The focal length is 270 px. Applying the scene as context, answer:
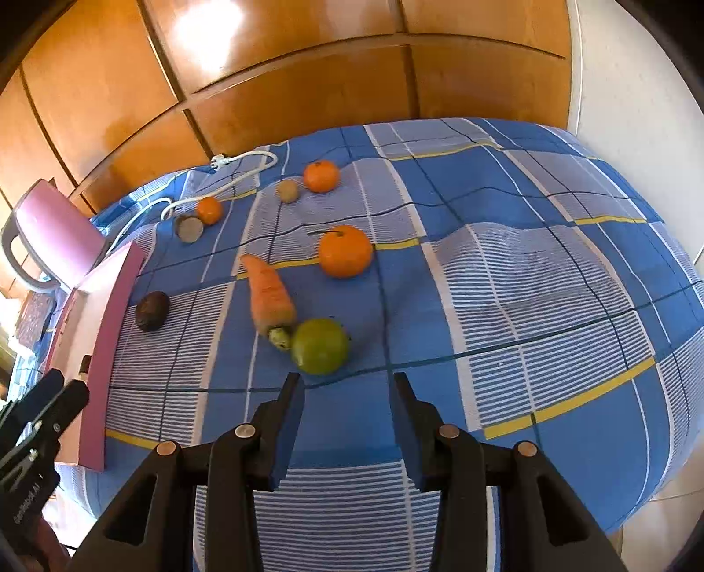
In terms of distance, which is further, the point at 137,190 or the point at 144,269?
the point at 137,190

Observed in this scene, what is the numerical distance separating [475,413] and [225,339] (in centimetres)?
17.7

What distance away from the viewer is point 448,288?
165 mm

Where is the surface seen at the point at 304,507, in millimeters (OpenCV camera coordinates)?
(-22, 104, 111)

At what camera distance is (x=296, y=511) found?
0.110m

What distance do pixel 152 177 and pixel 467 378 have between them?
0.627 m

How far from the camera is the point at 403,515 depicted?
102 millimetres

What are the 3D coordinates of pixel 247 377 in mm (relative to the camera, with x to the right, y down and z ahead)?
(-66, 47, 168)

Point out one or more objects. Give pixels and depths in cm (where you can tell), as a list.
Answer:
- green fruit (320,346): 14.4 cm
- pink-edged tray (95,352)
- carrot (271,296): 17.3 cm
- dark round fruit (152,310): 20.6 cm

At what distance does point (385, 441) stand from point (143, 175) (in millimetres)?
629

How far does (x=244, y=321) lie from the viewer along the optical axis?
0.648 feet

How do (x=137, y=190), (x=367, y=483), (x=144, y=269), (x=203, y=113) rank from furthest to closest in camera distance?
(x=137, y=190) > (x=203, y=113) > (x=144, y=269) > (x=367, y=483)

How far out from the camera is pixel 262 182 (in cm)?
31.5

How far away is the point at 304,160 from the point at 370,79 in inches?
7.88

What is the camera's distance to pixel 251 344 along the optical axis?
7.23 inches

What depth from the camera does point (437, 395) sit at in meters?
0.131

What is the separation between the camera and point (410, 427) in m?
0.081

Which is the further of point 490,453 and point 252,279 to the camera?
point 252,279
